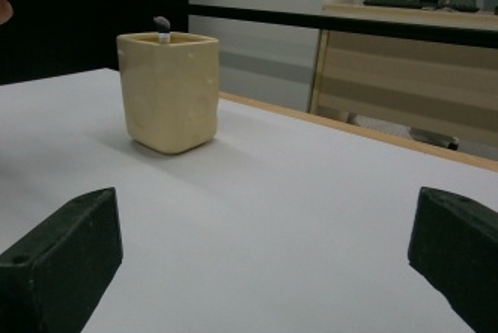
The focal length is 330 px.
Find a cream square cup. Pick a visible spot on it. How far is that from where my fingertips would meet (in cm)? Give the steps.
Where the fingertips would meet: at (262, 200), depth ≈ 11.2 cm
Cream square cup: at (170, 71), depth ≈ 29.3 cm
Forward = object depth − fingertip depth = 29.3 − 11.2 = 18.1 cm
Right of the fingertips ≈ -6.8 cm
Down from the fingertips ≈ -10.4 cm
Total distance = √(forward² + right² + down²) = √(18.1² + (-6.8)² + (-10.4)²) = 22.0 cm
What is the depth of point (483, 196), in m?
0.30
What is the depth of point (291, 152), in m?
0.36
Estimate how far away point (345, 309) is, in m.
0.18
